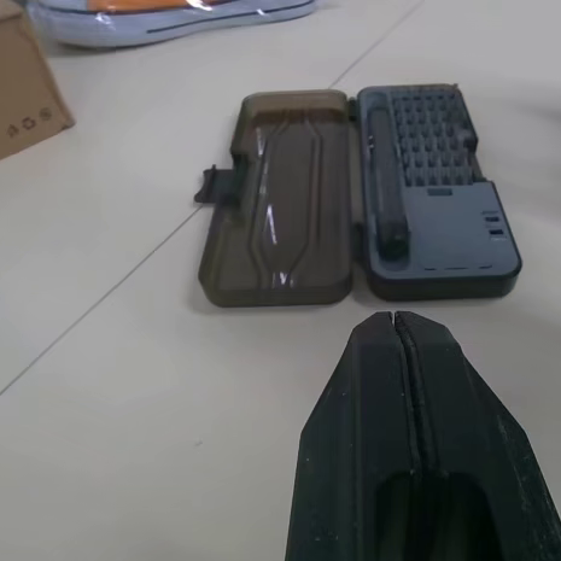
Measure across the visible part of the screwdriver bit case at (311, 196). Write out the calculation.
True span: about 18.1 cm
Edges: (198, 201), (495, 189)
Span in pixels = sqrt((495 - 198)^2 + (201 - 189)^2) = 297 px
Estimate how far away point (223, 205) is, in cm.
29.2
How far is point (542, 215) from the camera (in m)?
0.28
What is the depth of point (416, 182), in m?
0.28
